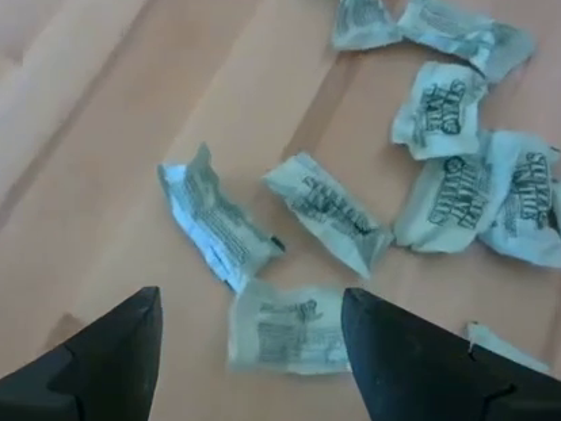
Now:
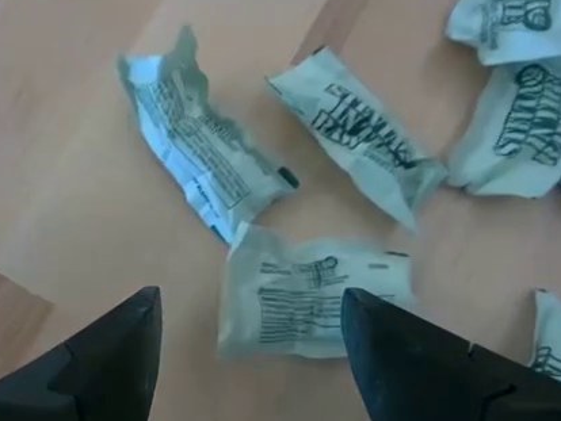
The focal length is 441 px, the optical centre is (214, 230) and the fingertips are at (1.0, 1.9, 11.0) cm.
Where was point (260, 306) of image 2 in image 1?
[260, 336]
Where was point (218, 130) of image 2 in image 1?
[227, 212]
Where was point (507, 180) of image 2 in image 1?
[439, 241]
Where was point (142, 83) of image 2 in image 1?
[174, 182]
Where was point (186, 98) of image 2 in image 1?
[204, 191]
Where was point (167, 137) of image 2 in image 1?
[191, 218]
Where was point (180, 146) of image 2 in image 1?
[201, 224]
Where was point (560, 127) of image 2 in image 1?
[474, 202]
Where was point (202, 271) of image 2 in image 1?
[217, 312]
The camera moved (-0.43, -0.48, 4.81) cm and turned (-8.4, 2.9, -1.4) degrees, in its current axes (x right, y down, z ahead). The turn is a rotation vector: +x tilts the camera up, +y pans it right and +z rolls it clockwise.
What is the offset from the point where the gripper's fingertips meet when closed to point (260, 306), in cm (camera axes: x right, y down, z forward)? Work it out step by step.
In image 1: (260, 336)
Lens distortion: small
Without the rotation = (260, 336) rotated by (8.4, -2.9, 1.4) degrees = (235, 270)
Parallax in y = 270 - 306 = -36 px
Pixels from centre = 270 - 230 = 40 px
Depth = (focal length · move down - pixels from centre · move ahead) / parallax = (441 · (-0.48) - 40 · 4.81) / (-36) = (-211.68 - 192.4) / (-36) = -404.08 / (-36) = 11.2 cm
Right of the camera = (x - centre x) · depth / focal length = (260 - 214) · 11.2 / 441 = 1.2 cm
Down from the camera = (y - centre y) · depth / focal length = (306 - 230) · 11.2 / 441 = 1.9 cm
From the fingertips = (right, down, depth) - fingertips = (1.2, 1.9, 11.2) - (1.0, 1.9, 11.0) = (0.2, 0.0, 0.2) cm
Would closing now pinch that exact spot? yes
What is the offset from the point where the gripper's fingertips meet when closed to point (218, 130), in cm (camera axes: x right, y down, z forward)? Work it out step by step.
In image 1: (227, 212)
Lens distortion: small
Without the rotation = (227, 212) rotated by (8.4, -2.9, 1.4) degrees = (206, 146)
Parallax in y = 146 - 130 = 16 px
Pixels from centre = 146 - 230 = -84 px
Depth = (focal length · move down - pixels from centre · move ahead) / parallax = (441 · (-0.48) - (-84) · 4.81) / 16 = (-211.68 - (-404.04)) / 16 = 192.36 / 16 = 12.0 cm
Right of the camera = (x - centre x) · depth / focal length = (218 - 214) · 12.0 / 441 = 0.1 cm
Down from the camera = (y - centre y) · depth / focal length = (130 - 230) · 12.0 / 441 = -2.7 cm
From the fingertips = (right, down, depth) - fingertips = (0.1, -2.7, 12.0) - (1.0, 1.9, 11.0) = (-0.9, -4.6, 1.0) cm
Would closing now pinch that exact spot? no
